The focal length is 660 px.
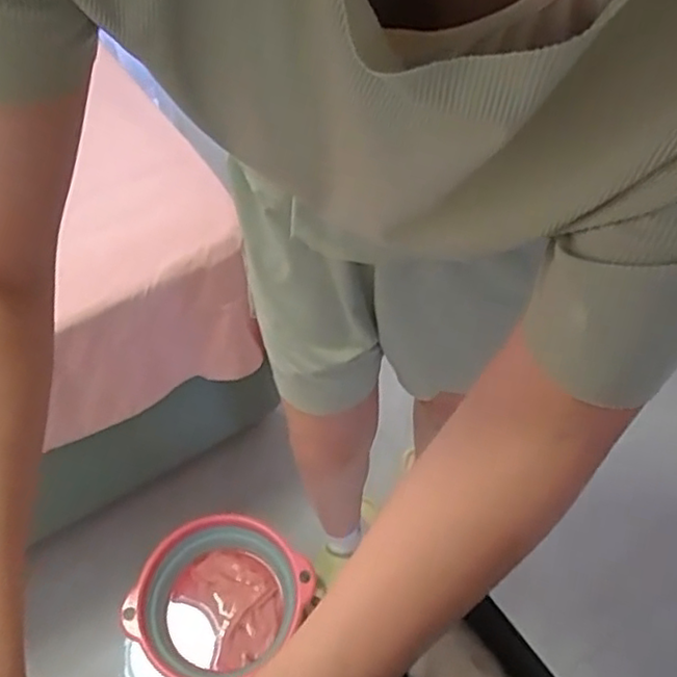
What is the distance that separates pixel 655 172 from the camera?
232 mm

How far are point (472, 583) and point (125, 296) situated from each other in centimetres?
67.3

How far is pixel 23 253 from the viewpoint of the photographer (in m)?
0.338

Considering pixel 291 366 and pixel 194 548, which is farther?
pixel 194 548

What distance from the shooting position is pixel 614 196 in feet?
0.812

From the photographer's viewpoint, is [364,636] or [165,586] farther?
[165,586]

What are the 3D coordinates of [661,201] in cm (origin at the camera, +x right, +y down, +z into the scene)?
(11.5, -4.9, 24.0)

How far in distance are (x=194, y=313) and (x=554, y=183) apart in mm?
738

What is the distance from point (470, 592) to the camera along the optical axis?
314mm

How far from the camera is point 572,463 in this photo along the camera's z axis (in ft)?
1.013

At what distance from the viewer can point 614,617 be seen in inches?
45.39

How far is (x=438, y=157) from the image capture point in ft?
0.897

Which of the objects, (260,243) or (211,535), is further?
(211,535)

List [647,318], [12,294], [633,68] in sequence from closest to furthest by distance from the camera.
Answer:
[633,68], [647,318], [12,294]

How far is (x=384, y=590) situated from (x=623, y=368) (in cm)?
14.8

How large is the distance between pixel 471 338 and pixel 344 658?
14.48 inches

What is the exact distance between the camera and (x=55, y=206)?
346 millimetres

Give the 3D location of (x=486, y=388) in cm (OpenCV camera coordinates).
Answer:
(7.4, 2.5, 33.2)

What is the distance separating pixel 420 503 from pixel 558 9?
221 millimetres

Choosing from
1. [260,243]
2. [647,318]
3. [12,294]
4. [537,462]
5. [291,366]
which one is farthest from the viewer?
[291,366]

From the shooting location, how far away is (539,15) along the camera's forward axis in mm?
255

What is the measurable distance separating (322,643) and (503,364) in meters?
0.159

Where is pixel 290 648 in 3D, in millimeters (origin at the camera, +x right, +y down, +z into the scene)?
(-23, 150, 315)
